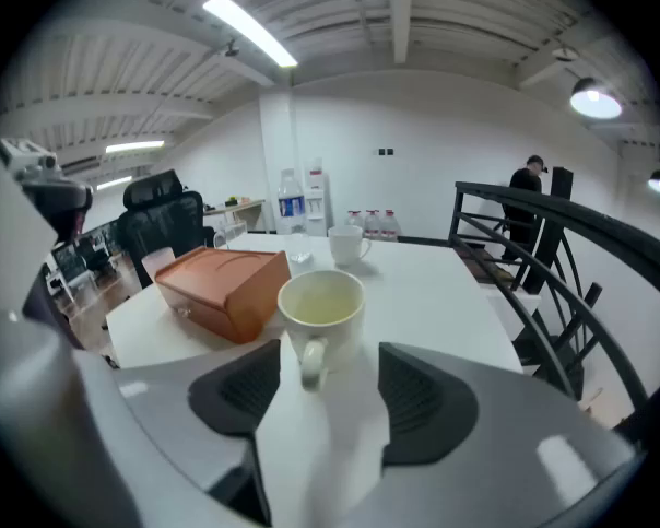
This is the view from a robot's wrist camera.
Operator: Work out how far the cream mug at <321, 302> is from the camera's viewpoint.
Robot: 0.2 m
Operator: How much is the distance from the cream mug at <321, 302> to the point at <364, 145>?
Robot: 2.7 m
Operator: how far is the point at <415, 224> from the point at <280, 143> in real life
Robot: 2.5 m
